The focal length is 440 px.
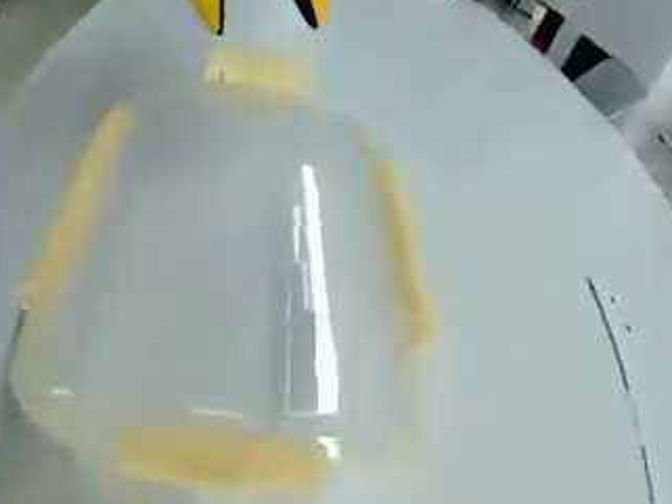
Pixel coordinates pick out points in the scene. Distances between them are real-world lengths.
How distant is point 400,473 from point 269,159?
24.2cm

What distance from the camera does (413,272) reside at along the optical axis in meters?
0.31

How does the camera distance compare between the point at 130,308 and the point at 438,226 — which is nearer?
the point at 130,308

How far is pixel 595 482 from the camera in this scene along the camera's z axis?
0.25m

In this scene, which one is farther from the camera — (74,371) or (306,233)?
(306,233)

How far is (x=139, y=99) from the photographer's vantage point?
1.141 feet

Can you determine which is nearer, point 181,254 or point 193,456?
point 193,456

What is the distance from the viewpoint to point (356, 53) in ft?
1.91

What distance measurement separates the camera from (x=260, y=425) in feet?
0.65

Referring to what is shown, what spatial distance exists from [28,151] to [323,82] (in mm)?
315

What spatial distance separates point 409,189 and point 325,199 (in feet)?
0.29

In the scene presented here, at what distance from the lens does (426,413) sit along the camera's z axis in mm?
238

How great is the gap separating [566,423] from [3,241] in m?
0.40

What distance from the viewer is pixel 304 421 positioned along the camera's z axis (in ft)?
0.69

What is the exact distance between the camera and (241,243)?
0.27 meters

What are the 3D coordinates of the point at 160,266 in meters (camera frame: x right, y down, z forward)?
(-0.099, 0.007, 0.239)

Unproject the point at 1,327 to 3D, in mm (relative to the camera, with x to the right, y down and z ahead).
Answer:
(-171, 33, 178)

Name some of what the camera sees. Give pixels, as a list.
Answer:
- clear storage box (210, 285)
